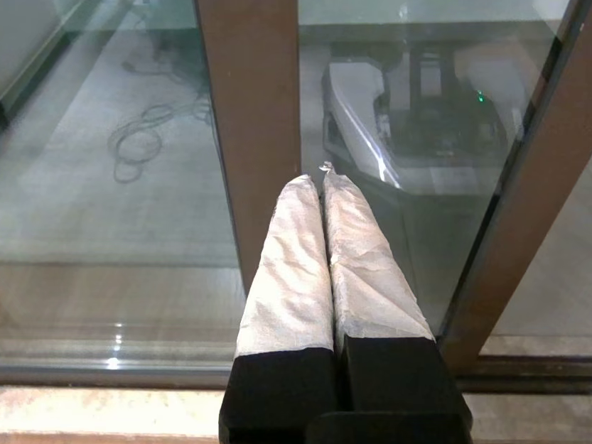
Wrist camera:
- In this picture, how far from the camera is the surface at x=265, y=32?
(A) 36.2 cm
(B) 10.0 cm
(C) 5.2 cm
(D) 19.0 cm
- D
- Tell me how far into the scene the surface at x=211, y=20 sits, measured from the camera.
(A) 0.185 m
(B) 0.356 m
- A
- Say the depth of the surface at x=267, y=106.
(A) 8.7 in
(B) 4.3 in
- A
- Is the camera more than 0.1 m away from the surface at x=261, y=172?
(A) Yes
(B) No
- A
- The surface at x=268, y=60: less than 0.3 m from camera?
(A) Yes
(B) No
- A
